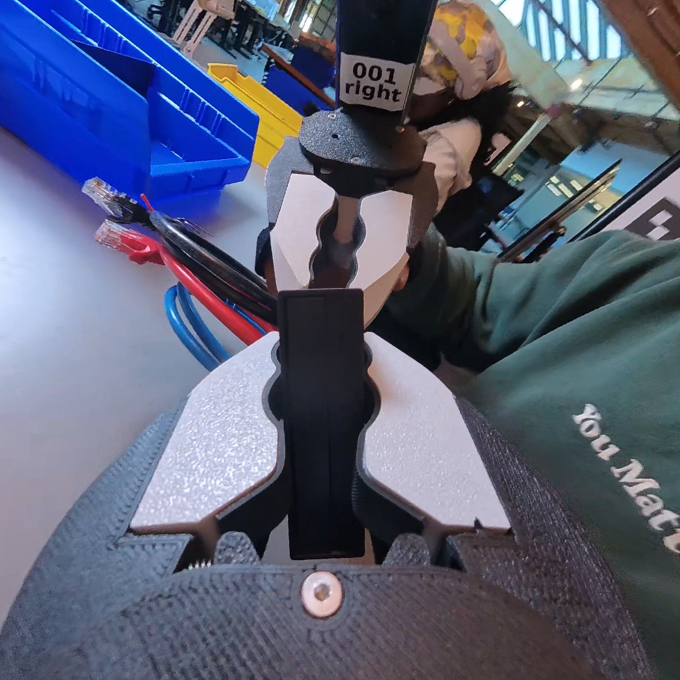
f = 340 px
**The blue bins @ (72, 100) vs the small black switch @ (319, 416): is the first one nearer the camera?
A: Yes
B: No**
B: No

**The surface at (185, 117) vs the surface at (234, 441): is the first one nearer the camera?
A: Yes
B: No**
B: No

**The surface at (67, 228) vs the surface at (396, 209): is the first one nearer the camera?
A: Yes
B: No**
B: No

**The surface at (28, 352) vs the surface at (201, 192): is the first one nearer the camera?
A: No
B: Yes**
B: Yes

**The surface at (392, 350) — depth?
A: 4.6 inches
B: 18.8 inches
C: 9.3 inches**
A: 4.6 inches

